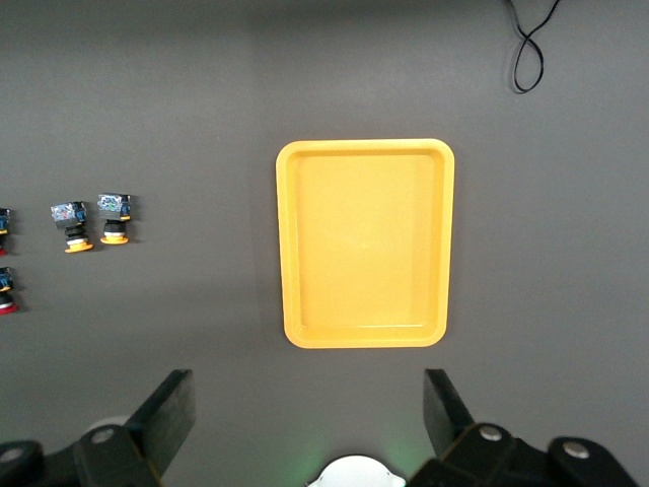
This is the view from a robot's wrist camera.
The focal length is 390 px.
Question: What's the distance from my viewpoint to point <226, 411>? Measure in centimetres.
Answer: In this image, the depth of point <226, 411> is roughly 71.8 centimetres.

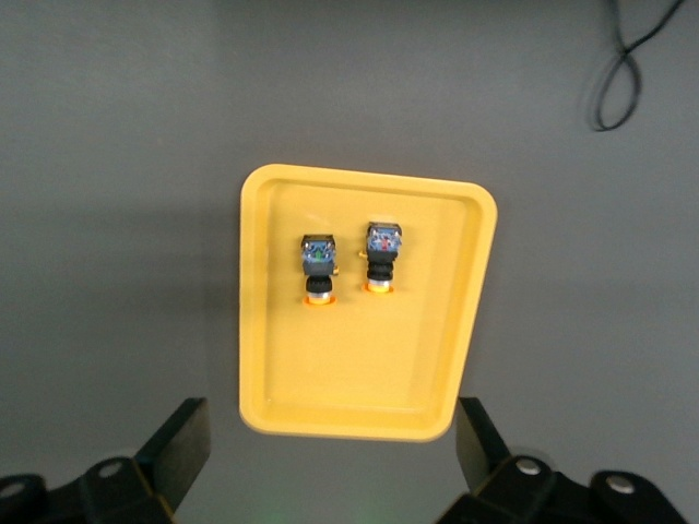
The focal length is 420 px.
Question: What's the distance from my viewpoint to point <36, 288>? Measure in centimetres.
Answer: In this image, the depth of point <36, 288> is roughly 48.5 centimetres.

